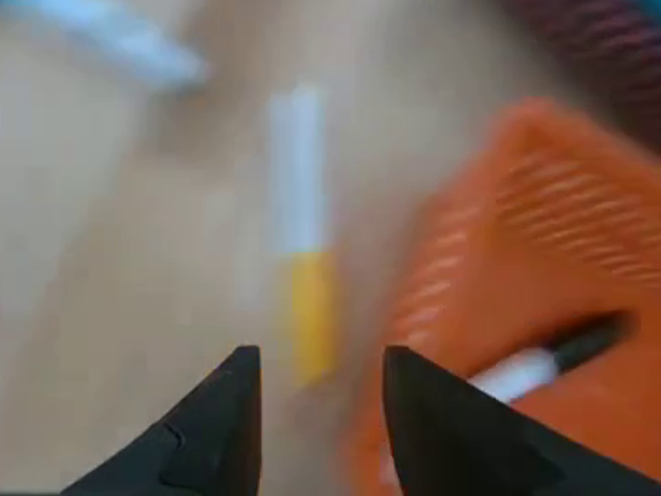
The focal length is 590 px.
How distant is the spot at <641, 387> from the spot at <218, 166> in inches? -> 6.6 inches
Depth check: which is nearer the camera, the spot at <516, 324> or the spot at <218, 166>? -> the spot at <218, 166>
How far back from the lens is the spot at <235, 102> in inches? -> 7.2 inches
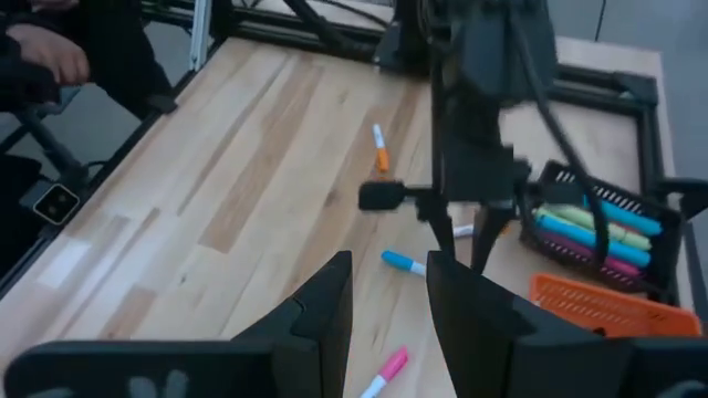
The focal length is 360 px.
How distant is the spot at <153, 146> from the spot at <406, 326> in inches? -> 17.8 inches
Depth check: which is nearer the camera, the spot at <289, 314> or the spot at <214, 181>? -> the spot at <289, 314>
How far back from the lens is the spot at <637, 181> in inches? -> 19.2 inches
